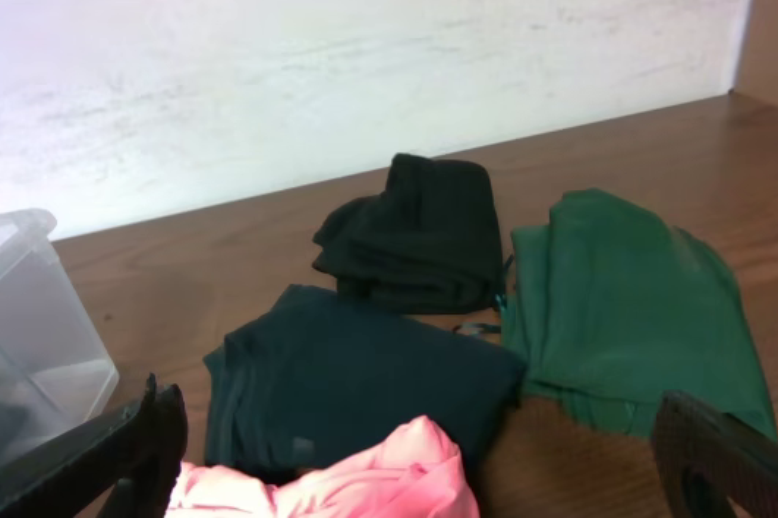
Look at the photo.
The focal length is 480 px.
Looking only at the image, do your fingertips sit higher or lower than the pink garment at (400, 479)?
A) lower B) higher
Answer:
B) higher
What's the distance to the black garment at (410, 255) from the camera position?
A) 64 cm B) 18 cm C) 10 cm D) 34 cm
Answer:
D) 34 cm
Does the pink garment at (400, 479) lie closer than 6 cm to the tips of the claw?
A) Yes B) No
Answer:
B) No
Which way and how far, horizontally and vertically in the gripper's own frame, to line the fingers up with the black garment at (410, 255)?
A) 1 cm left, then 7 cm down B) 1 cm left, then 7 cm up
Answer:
A) 1 cm left, then 7 cm down
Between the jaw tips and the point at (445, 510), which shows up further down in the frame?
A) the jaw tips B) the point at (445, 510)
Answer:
B) the point at (445, 510)
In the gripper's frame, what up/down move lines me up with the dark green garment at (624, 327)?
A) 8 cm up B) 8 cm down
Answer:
B) 8 cm down
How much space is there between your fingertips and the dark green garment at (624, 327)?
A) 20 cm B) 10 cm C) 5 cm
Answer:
A) 20 cm
